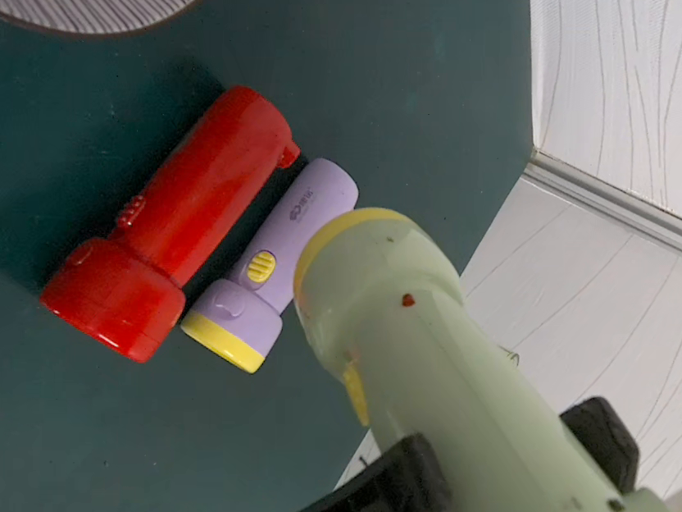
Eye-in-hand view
What distance is the spot at pixel x=251, y=163 from the camera at?
a: 41.2 in
b: 10.7 in
c: 21.0 in
b
How long would a straight line from the spot at pixel x=125, y=181 to the spot at pixel x=330, y=156 be?
a: 7.5 in
b: 5.3 in
b
Need to know the nearer one: the spot at pixel x=330, y=156 or the spot at pixel x=62, y=474.
a: the spot at pixel x=62, y=474
b: the spot at pixel x=330, y=156
a
Tell me the distance between the camera and the spot at pixel x=125, y=181.
a: 6.3 in
b: 30.2 in
c: 10.6 in
d: 17.9 in
c
Would you say the spot at pixel x=352, y=16 lies more than 30 in from where the camera is?
a: No
b: Yes
a
